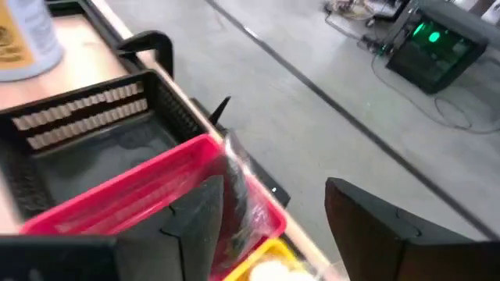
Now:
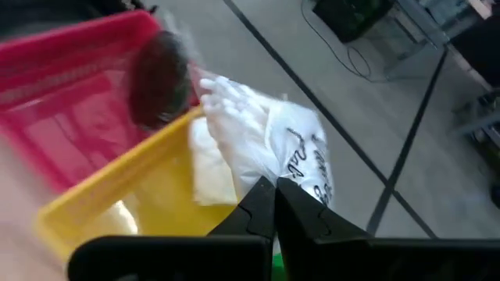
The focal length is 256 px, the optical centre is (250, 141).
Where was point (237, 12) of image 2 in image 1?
[305, 80]
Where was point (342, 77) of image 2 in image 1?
[434, 132]
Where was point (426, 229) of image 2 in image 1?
out of view
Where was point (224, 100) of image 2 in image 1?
out of view
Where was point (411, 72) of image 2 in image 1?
out of view
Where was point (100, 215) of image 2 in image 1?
out of view
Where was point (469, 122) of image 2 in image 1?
out of view
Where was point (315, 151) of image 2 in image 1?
out of view
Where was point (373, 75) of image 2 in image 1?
[476, 125]
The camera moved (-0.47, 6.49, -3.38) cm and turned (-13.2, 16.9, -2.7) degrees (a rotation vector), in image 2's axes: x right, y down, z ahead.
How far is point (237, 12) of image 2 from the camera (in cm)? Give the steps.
Match in image 1: (305, 80)
Lens distortion: small
Without the rotation = (305, 80) rotated by (13.2, -16.9, 2.7) degrees = (234, 16)
Disparity in y = 16 - 12 = 4 px, too small to triangulate
Depth ≈ 187.7 cm
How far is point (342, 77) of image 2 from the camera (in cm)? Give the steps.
Match in image 1: (434, 132)
Lens distortion: small
Without the rotation = (434, 132) rotated by (13.2, -16.9, 2.7) degrees = (342, 83)
Disparity in y = 83 - 77 = 6 px, too small to triangulate
Depth ≈ 218.2 cm
